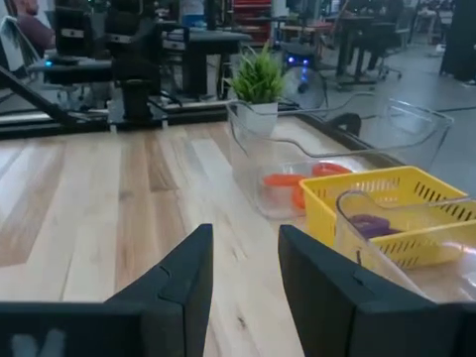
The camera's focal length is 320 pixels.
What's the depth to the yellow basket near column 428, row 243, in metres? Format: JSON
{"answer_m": 0.284}
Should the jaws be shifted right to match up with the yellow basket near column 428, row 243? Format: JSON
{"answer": true}
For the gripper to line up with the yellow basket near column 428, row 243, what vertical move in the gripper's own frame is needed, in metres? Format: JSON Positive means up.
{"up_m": -0.096}
